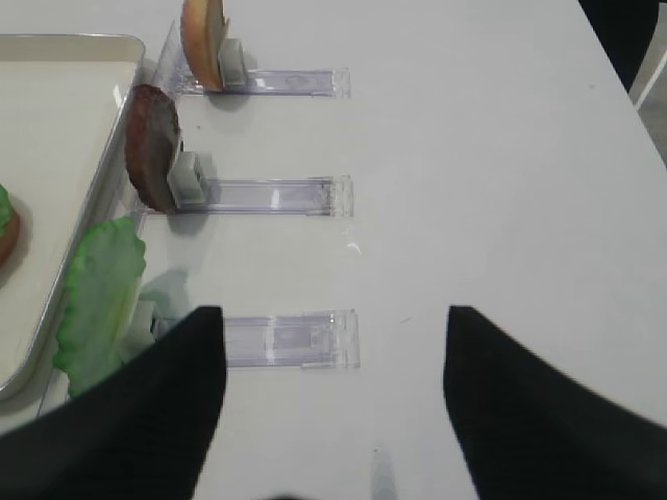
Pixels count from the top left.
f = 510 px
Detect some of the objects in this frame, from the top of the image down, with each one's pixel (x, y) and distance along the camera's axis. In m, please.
- toy bread bun: [203, 22]; 0.422 m
- white plastic block: [230, 53]; 0.466 m
- clear plastic rail: [173, 75]; 0.506 m
- beige tray: [63, 98]; 0.486 m
- brown toy meat patty: [152, 128]; 0.343 m
- white plastic block: [188, 184]; 0.387 m
- clear plastic rail: [320, 196]; 0.417 m
- green toy lettuce: [5, 207]; 0.377 m
- toy bread bun: [9, 221]; 0.372 m
- green toy lettuce: [102, 281]; 0.274 m
- white plastic block: [139, 336]; 0.305 m
- clear plastic rail: [326, 340]; 0.342 m

